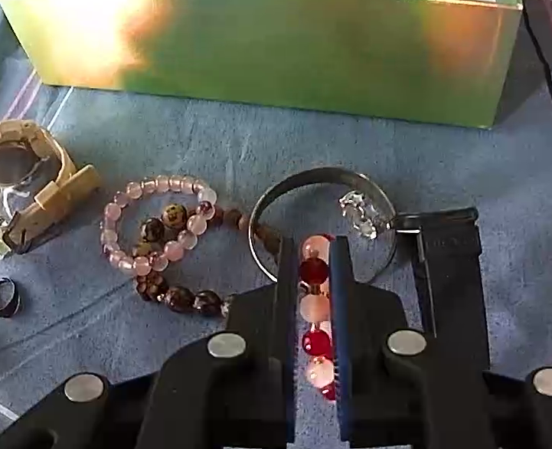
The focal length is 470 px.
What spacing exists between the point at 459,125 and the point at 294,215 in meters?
0.09

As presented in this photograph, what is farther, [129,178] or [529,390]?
[129,178]

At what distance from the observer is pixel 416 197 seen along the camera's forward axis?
0.665 feet

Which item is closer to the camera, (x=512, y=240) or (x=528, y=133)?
(x=512, y=240)

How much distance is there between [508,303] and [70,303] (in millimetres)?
187

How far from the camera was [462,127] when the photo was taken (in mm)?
216

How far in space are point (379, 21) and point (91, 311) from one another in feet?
0.57

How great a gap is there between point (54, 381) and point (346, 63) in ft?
0.63

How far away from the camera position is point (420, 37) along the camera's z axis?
0.573 feet

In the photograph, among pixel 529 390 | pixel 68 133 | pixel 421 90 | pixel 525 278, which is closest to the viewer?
pixel 529 390

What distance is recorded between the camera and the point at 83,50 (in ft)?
0.78

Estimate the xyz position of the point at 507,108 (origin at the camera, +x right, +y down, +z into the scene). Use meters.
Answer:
(0.119, -0.056, 0.217)

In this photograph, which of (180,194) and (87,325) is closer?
(87,325)

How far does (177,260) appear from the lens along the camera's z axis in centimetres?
20.4

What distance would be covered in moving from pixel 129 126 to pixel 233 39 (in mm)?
84

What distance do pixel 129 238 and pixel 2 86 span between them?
184 mm

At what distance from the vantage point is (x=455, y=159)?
0.683ft

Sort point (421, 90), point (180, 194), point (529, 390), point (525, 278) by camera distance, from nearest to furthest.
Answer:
point (529, 390)
point (525, 278)
point (421, 90)
point (180, 194)

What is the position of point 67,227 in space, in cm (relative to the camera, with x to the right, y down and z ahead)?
(-10.4, 0.5, 22.1)

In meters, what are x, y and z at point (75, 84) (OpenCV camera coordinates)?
(-0.129, -0.083, 0.270)

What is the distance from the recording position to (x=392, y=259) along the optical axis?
0.624 ft

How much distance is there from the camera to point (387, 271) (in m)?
0.19

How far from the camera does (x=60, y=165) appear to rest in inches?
9.29
